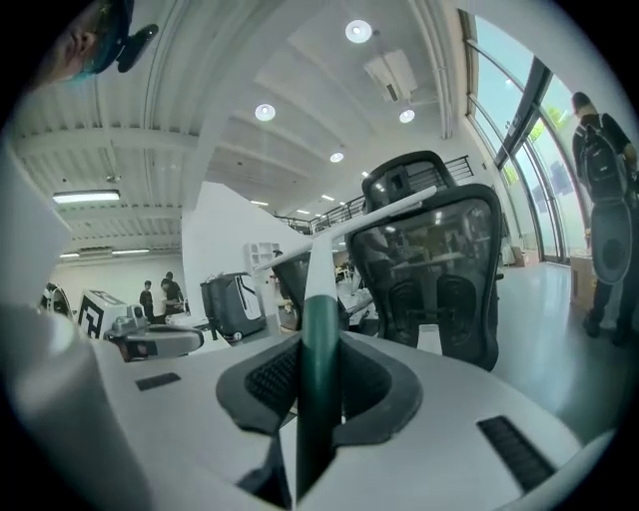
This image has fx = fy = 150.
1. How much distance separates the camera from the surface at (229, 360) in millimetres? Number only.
52
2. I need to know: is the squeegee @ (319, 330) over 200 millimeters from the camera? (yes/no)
No
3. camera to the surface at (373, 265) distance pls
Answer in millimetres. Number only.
538
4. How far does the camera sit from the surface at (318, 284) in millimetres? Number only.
118
